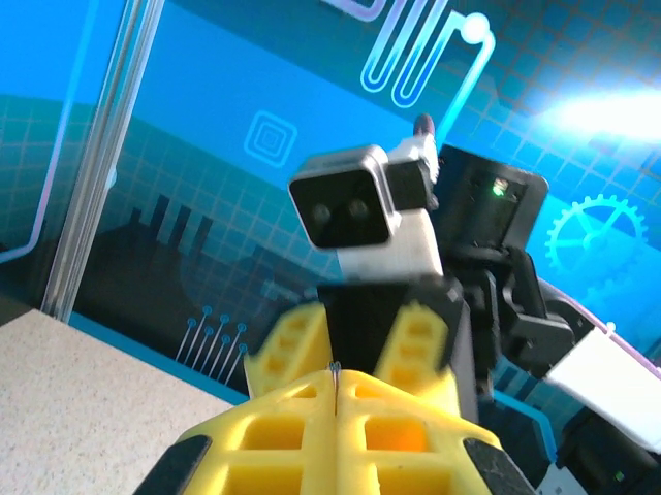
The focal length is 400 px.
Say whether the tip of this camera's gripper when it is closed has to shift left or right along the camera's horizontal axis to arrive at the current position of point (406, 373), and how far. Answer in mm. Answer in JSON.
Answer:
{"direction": "right", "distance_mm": 24}

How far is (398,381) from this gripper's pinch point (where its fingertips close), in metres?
0.047

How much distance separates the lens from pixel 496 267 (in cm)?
26.6

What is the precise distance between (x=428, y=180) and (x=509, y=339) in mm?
143

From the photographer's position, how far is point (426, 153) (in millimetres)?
179

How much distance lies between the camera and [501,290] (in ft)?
0.855

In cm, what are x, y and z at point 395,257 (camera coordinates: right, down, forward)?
(3.2, 0.5, 20.1)

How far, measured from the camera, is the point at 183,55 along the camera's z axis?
0.638 meters

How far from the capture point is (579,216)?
2.102 feet

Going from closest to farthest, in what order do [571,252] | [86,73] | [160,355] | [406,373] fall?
[406,373], [86,73], [571,252], [160,355]

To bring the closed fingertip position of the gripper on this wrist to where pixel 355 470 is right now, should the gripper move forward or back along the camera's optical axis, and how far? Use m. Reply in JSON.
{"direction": "back", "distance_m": 0.038}

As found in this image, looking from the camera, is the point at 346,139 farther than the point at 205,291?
No

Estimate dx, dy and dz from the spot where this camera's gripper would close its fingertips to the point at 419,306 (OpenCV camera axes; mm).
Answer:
(35, -10, 71)

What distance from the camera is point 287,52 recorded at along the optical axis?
620mm

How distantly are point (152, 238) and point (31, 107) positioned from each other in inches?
10.90

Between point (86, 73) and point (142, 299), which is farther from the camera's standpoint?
point (142, 299)

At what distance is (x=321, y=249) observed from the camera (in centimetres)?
19.4

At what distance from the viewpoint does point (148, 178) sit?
705 mm

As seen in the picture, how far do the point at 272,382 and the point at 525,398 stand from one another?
747 mm

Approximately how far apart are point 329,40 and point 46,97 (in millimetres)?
410

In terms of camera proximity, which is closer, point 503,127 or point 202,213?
point 503,127

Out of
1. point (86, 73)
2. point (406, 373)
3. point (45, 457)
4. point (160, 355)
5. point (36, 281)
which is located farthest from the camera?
point (160, 355)

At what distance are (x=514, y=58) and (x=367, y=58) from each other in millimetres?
217

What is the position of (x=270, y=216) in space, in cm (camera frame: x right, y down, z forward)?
(-10.5, -5.4, 70.0)

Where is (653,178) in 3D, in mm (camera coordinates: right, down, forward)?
(498, -105, 613)

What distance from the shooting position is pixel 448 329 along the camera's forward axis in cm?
14.8

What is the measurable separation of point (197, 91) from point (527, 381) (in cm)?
77.0
